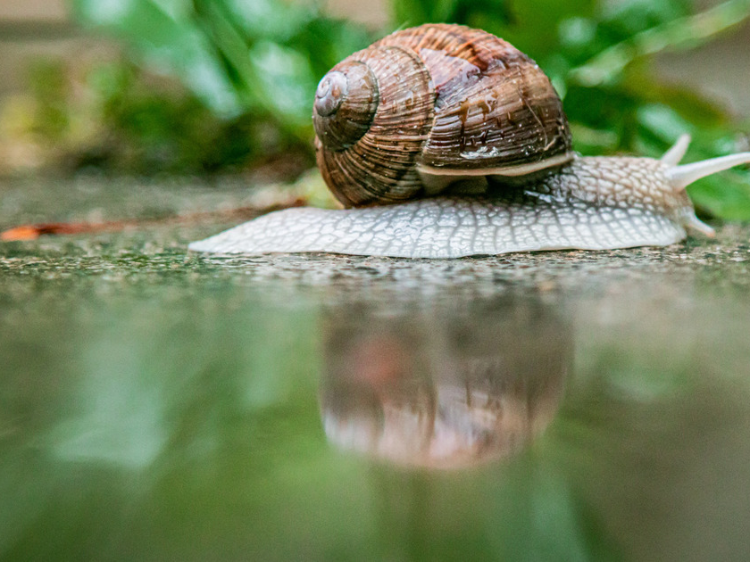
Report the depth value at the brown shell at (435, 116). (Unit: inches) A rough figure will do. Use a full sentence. The brown shell at (435, 116) sits 6 in from the camera.
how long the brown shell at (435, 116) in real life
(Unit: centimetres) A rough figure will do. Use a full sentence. Judging from the image, the brown shell at (435, 116) is about 4 cm long.
